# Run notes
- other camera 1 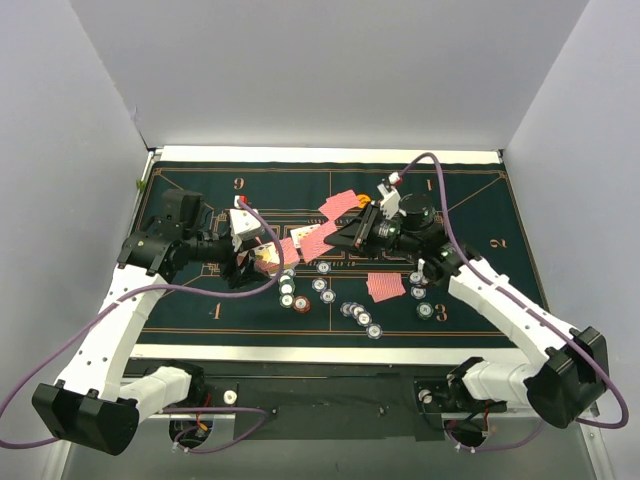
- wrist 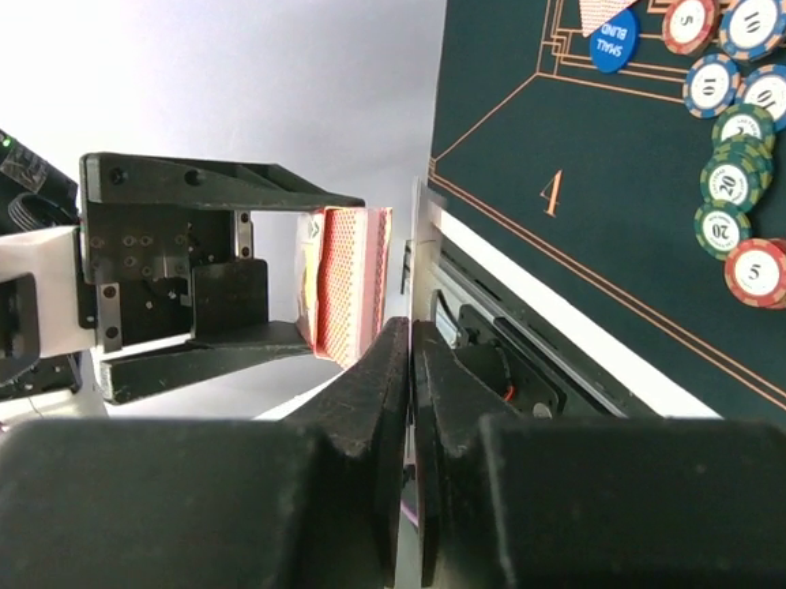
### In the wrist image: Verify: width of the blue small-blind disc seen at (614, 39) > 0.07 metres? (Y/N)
N

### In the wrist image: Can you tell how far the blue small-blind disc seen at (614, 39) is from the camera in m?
0.413 metres

